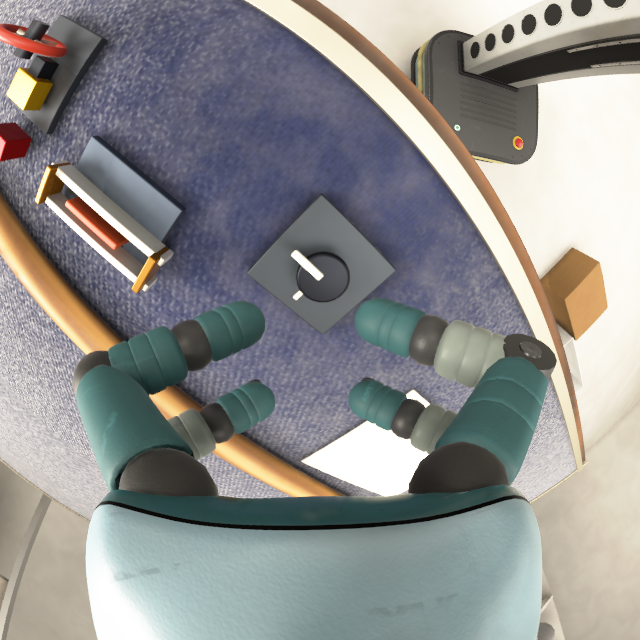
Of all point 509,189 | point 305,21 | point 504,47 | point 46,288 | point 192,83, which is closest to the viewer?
point 305,21

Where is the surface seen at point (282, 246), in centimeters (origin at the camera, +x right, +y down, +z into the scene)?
(-4.0, -7.8, 30.2)

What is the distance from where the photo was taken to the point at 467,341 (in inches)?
2.92

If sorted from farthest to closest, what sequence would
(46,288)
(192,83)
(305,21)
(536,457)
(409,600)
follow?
(536,457) > (46,288) > (192,83) > (305,21) > (409,600)

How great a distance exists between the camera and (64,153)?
23.0cm

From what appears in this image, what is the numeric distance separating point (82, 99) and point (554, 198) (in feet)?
5.428

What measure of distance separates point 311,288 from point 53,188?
34.1cm

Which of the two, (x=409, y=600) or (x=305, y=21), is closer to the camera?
(x=409, y=600)

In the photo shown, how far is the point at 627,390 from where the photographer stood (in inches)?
75.09

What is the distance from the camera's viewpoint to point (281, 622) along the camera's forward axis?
1.8 cm

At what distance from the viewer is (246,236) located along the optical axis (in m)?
0.311

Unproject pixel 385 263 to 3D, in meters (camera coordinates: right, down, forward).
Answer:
(0.073, -0.063, 0.316)

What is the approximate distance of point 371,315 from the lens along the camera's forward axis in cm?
9.1

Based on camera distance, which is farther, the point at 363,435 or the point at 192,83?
the point at 363,435

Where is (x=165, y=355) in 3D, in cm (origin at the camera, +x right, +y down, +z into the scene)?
(-4.2, 1.0, 7.2)

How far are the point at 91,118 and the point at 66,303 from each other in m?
0.243

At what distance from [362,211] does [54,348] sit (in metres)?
0.562

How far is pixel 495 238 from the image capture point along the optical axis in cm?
31.0

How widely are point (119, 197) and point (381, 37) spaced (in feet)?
3.588

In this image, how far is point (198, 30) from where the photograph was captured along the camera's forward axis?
183mm

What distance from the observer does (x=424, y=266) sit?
1.105ft

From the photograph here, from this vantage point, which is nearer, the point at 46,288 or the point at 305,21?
the point at 305,21

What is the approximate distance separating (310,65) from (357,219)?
17.9 centimetres
